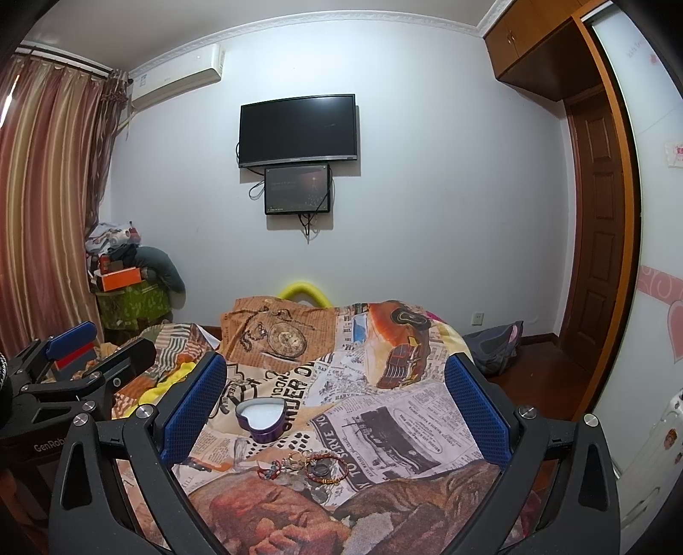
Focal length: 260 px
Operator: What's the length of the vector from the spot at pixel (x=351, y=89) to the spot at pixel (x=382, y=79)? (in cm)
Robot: My estimate is 22 centimeters.
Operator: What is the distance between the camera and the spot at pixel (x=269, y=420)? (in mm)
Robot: 417 millimeters from the camera.
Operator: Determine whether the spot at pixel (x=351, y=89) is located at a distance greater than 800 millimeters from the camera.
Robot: yes
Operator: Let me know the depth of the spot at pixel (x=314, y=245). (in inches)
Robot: Somewhere near 63 inches.
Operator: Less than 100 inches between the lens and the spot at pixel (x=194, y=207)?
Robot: yes
